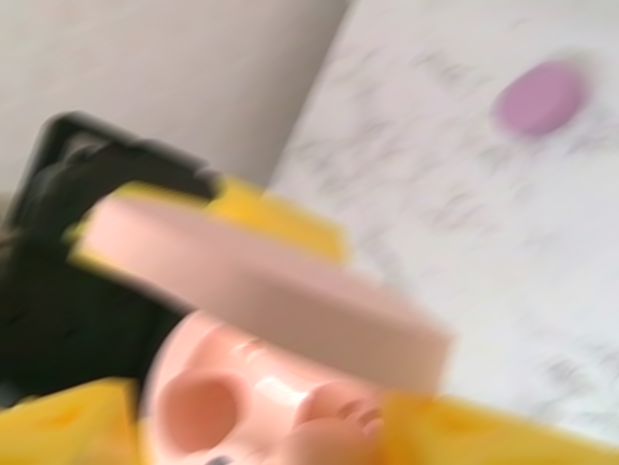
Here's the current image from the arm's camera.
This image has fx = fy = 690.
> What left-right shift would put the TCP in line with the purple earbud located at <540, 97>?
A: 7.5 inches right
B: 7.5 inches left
A
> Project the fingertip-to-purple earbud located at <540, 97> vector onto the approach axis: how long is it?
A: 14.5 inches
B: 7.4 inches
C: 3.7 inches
A
